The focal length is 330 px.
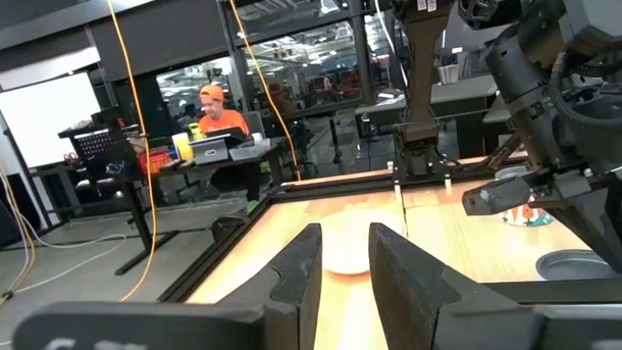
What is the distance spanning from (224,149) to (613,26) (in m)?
2.111

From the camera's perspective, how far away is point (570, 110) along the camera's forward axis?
235mm

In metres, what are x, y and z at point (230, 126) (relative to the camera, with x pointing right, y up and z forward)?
(-0.600, 0.365, 2.476)

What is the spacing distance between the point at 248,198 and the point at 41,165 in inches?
94.39

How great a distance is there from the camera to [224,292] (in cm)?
48.6

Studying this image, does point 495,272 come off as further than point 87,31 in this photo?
No

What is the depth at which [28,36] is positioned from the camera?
11.559ft

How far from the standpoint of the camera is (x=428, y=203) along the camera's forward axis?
644mm

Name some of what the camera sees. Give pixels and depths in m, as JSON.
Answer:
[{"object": "person", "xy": [216, 117], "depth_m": 2.507}]

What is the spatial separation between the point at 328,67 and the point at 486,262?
342.4 centimetres

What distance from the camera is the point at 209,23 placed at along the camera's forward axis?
326.0cm

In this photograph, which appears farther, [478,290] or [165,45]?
[165,45]

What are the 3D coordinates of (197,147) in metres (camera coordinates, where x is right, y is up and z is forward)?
(-0.747, 0.180, 2.169)

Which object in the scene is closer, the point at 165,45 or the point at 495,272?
the point at 495,272

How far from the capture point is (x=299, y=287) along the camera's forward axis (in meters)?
0.064

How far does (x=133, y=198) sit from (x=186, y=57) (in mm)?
1623

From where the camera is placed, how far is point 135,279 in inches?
100.83

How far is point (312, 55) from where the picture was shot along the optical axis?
3.538m
